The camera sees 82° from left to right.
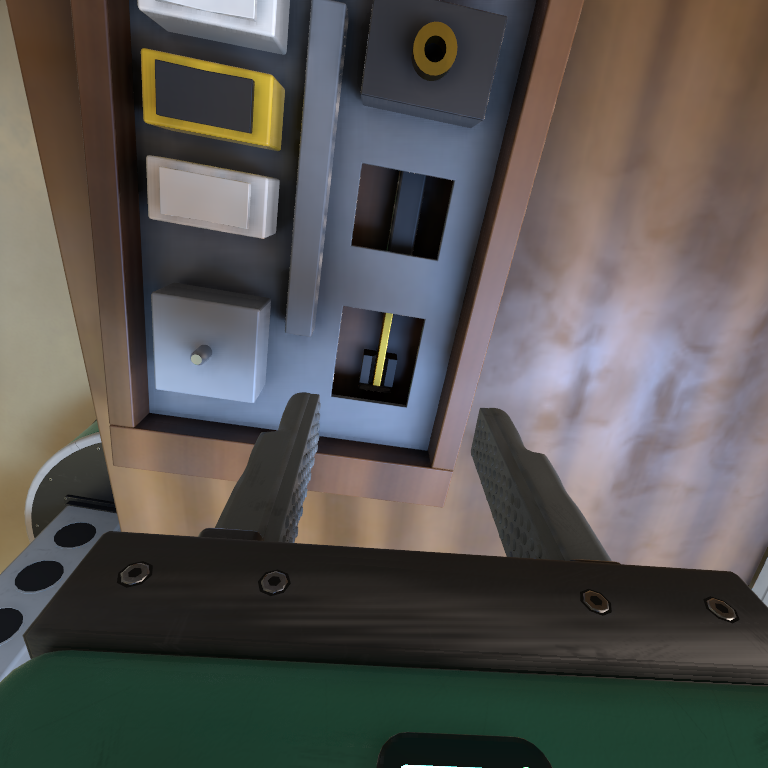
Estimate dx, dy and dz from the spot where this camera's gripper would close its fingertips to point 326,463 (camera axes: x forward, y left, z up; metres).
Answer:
(0.057, 0.034, -0.025)

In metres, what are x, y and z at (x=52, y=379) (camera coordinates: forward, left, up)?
(1.093, 0.822, 0.011)

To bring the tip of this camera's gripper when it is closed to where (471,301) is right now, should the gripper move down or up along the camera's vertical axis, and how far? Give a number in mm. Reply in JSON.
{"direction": "up", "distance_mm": 51}

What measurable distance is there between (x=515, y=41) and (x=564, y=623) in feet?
0.630

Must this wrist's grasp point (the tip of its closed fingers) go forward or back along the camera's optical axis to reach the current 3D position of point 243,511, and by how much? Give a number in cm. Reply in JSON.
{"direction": "back", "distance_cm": 6.6}

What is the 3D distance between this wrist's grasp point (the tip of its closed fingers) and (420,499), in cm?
8.3

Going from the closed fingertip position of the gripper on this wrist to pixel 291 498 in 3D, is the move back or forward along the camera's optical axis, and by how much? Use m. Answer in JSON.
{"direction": "back", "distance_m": 0.057}

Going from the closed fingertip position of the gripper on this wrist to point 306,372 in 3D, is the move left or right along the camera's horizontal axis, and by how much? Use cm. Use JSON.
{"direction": "left", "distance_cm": 4.3}

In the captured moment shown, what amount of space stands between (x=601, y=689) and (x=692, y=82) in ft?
0.835

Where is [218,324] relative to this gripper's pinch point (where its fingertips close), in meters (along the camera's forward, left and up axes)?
(0.019, 0.074, 0.040)

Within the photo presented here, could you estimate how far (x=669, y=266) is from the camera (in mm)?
234

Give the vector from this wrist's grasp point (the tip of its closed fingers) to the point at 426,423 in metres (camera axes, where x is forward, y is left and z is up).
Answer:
(0.065, -0.017, -0.006)

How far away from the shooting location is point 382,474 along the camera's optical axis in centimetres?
22.5

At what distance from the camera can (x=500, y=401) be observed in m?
0.265

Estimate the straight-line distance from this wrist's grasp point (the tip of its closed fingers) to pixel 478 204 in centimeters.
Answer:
10.0

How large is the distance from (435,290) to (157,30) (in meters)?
0.143

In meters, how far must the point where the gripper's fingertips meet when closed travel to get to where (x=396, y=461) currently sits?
0.065

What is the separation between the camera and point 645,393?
264 millimetres

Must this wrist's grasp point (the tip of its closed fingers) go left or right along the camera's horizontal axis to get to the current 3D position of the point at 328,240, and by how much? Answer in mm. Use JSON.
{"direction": "left", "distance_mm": 29}

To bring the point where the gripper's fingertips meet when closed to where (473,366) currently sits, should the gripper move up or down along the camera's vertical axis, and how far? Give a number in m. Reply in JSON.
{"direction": "up", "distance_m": 0.023}
